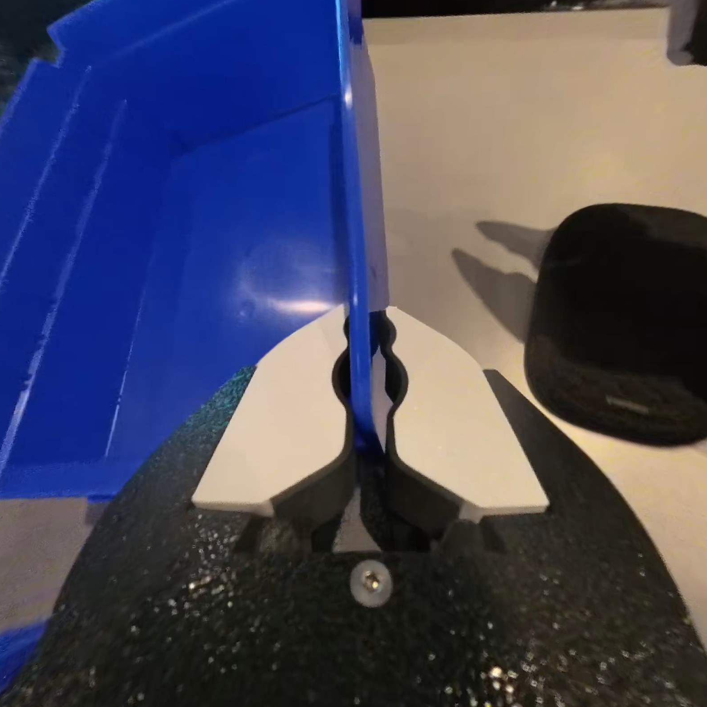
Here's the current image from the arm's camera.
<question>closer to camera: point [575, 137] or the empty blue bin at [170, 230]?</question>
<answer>the empty blue bin at [170, 230]</answer>
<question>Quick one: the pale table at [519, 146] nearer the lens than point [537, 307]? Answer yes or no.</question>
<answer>no</answer>
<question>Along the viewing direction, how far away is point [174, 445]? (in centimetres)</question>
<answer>7.6 cm</answer>
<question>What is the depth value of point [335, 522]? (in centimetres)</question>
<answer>27.0 cm</answer>
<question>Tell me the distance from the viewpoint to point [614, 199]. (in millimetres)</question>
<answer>296 mm</answer>
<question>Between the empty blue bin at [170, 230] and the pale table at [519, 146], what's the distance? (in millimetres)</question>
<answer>331 mm</answer>
